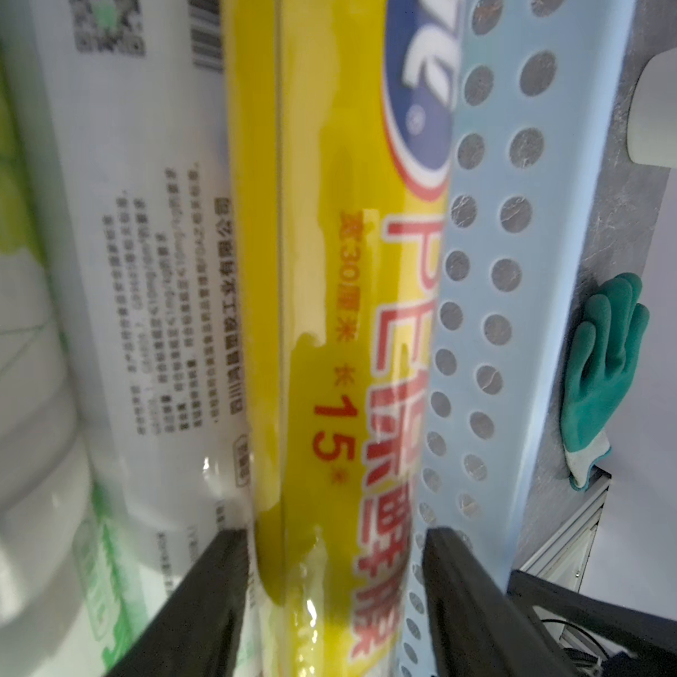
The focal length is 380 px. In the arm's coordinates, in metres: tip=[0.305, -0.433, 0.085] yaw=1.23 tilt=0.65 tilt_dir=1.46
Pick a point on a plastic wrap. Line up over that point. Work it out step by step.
Plastic wrap: at (344, 71)
Spot straight below the gripper: (327, 548)
Offset right in the picture ≈ -0.008 m (measured parallel to the ground, though from here the point appears right of the landing spot)
Offset up in the picture ≈ 0.093 m
Picture right, in the arm's axes = (cos(yaw), sin(yaw)) = (cos(1.23), sin(1.23)) = (0.334, 0.942)
Picture up, in the arm's axes = (-sin(yaw), cos(yaw)) = (-0.942, 0.334)
Move = offset right × picture right + offset up × picture up = -0.008 × (0.334, 0.942) + 0.093 × (-0.942, 0.334) = (-0.090, 0.024) m
Target = tip + move = (0.305, -0.433) + (-0.090, 0.024) = (0.215, -0.409) m
Distance to move = √((-0.090)² + 0.024²) = 0.093 m
Lined up already (within 0.02 m)? 0.093 ≥ 0.02, so no
